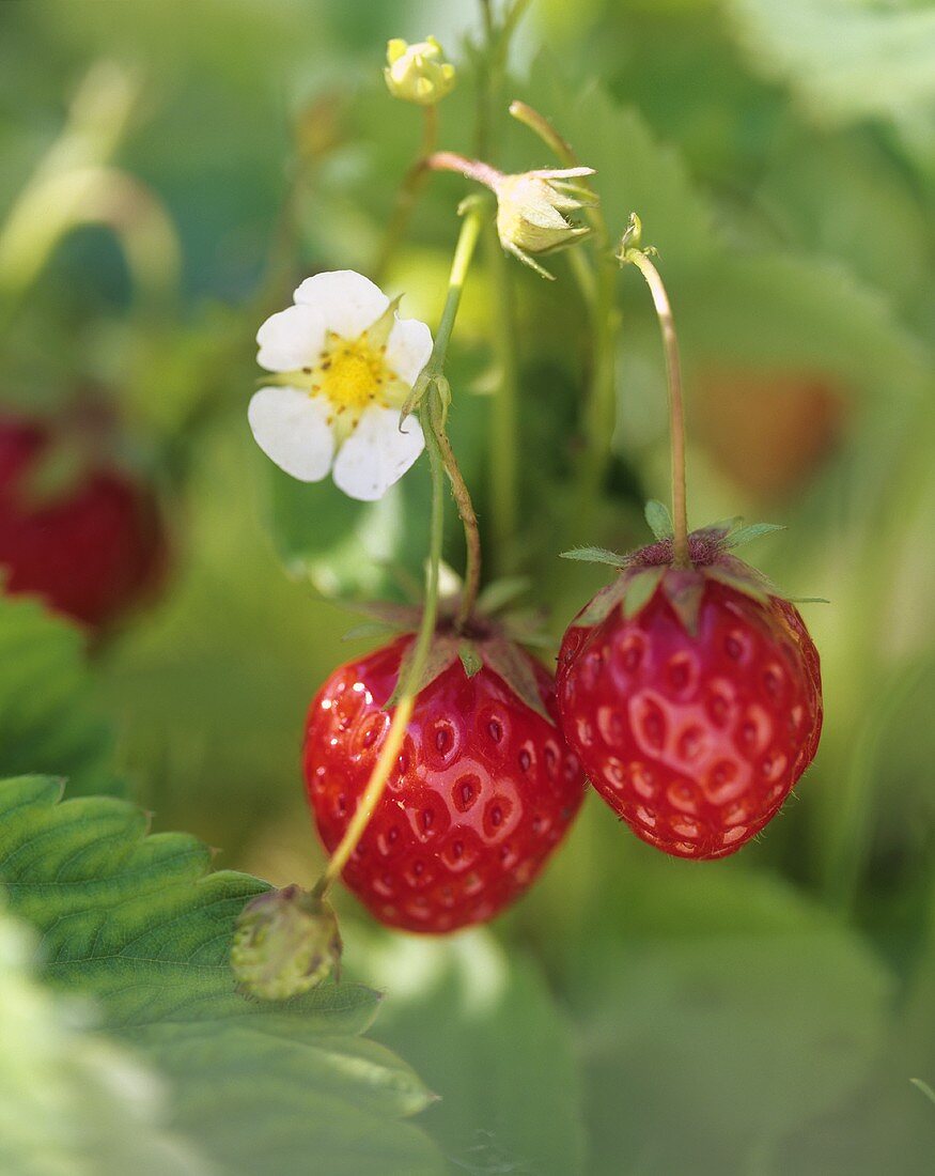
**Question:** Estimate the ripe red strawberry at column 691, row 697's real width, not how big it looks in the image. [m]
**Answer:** 0.021 metres

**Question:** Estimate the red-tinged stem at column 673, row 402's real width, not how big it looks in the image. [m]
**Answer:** 0.001 metres

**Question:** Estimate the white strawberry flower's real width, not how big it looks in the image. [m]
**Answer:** 0.020 metres

